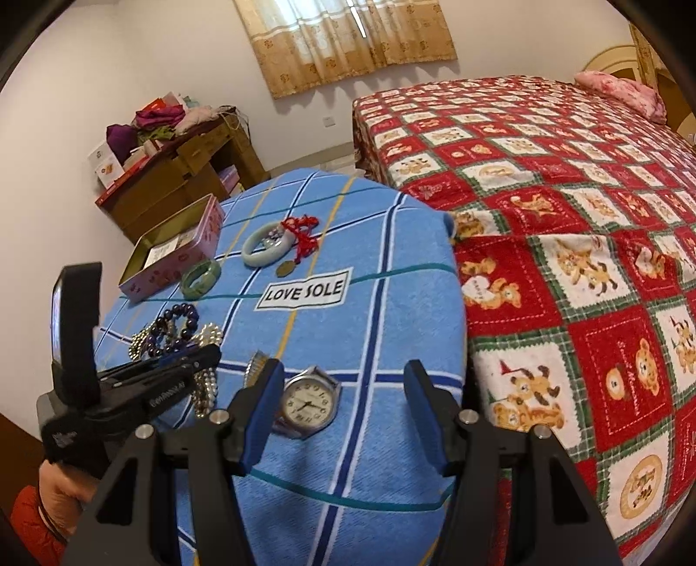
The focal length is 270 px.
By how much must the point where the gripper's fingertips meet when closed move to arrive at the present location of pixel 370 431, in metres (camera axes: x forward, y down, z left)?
(0.005, 0.037, -0.016)

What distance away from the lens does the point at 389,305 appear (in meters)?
0.180

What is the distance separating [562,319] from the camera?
0.141 meters

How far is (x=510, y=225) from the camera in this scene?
0.664 ft

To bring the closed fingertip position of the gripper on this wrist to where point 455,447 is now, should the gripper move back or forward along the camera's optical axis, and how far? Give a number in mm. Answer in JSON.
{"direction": "back", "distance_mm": 67}

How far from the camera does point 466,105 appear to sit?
1.749 feet

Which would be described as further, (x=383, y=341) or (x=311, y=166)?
(x=311, y=166)

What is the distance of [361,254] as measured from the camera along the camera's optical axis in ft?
0.739

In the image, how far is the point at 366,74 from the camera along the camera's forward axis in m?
1.529

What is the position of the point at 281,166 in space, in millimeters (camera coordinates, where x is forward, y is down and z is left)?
(2124, -1157, 518)

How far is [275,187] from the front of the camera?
422 mm

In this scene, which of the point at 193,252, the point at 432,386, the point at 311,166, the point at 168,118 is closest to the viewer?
the point at 432,386

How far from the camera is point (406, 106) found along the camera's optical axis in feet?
2.101

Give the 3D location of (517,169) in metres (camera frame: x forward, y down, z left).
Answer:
(0.255, -0.163, -0.226)

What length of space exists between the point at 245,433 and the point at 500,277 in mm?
203

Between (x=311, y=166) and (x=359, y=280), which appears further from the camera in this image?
(x=311, y=166)

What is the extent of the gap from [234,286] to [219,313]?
38mm

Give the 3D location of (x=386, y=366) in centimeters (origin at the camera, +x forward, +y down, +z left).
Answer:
(15.5, 4.1, -2.8)

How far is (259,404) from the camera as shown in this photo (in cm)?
8.5

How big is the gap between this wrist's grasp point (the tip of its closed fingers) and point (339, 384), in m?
0.033

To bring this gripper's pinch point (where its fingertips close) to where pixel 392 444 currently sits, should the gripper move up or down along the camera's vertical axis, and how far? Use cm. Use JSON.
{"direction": "down", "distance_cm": 4.2}

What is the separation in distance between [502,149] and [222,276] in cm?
44.4

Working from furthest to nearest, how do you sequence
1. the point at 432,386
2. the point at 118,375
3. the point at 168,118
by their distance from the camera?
the point at 168,118
the point at 118,375
the point at 432,386

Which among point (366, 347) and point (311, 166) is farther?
point (311, 166)

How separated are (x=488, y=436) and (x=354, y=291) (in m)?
0.154

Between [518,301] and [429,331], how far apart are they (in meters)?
0.081

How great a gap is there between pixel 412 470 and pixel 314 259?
20.5 cm
